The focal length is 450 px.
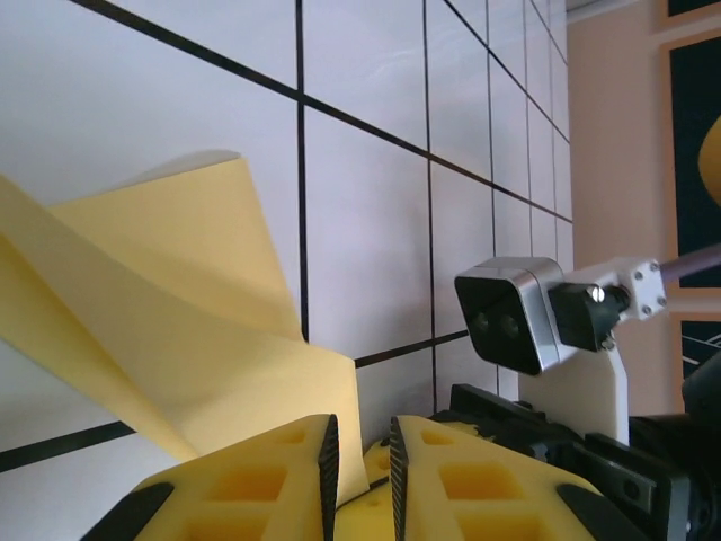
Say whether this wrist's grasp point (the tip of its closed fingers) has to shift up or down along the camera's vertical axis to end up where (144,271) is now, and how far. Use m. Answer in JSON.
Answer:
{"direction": "up", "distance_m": 0.035}

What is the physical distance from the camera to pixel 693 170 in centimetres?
54.3

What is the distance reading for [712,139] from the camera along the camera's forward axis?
0.535 metres

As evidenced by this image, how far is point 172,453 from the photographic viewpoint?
116 millimetres

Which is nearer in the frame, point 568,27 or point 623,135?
point 623,135

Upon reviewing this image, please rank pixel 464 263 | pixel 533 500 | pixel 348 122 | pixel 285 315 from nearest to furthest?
pixel 533 500
pixel 285 315
pixel 348 122
pixel 464 263

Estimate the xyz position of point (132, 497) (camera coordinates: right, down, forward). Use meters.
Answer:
(-0.032, 0.031, 0.062)

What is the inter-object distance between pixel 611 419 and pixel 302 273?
0.126 meters

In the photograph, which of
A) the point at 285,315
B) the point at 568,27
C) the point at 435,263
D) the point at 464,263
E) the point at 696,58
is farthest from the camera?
the point at 568,27

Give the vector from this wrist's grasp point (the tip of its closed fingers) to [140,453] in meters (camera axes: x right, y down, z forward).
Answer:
(-0.055, 0.010, 0.015)

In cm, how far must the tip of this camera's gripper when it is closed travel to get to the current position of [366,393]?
9.5

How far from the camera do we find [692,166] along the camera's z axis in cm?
54.4

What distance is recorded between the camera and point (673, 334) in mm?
551

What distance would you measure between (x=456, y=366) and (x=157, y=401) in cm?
18.6

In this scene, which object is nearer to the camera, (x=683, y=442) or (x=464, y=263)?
(x=683, y=442)

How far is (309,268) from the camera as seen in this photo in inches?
6.33

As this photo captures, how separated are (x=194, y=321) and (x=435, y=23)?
0.221 m

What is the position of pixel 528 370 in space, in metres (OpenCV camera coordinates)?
(0.066, 0.038, 0.173)

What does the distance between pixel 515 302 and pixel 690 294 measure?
20.26 inches

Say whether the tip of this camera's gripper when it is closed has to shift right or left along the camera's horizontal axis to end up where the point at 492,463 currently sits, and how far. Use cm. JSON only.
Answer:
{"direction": "right", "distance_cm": 2.0}

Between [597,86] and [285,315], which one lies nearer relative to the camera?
[285,315]

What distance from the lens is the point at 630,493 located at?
0.482 feet

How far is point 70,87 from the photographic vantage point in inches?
3.88

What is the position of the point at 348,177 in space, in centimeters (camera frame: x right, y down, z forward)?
(-0.4, -3.9, 18.1)

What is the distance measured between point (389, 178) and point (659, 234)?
1.673 ft

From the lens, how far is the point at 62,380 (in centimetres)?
9.6
